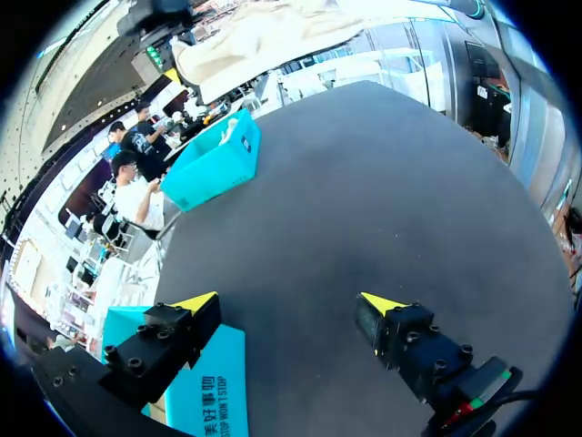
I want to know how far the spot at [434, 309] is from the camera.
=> 18.0 cm.
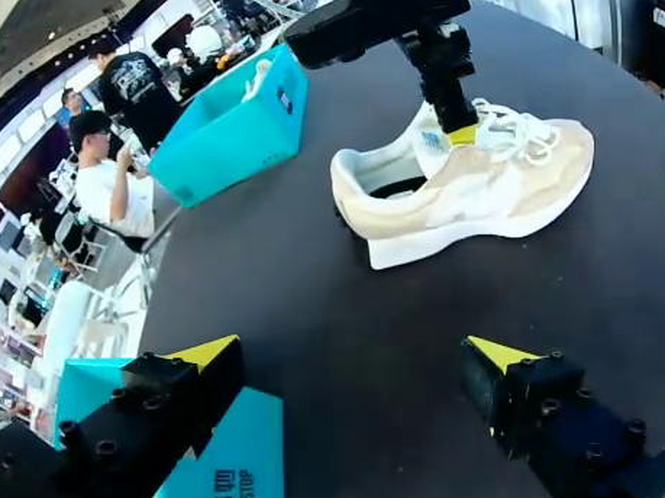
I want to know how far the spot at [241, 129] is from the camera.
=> 48.7 cm.
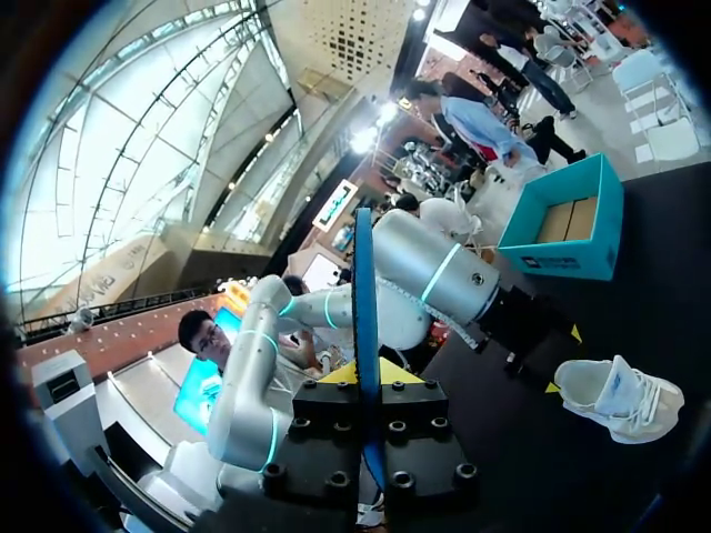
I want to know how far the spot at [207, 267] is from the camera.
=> 498.7 cm.
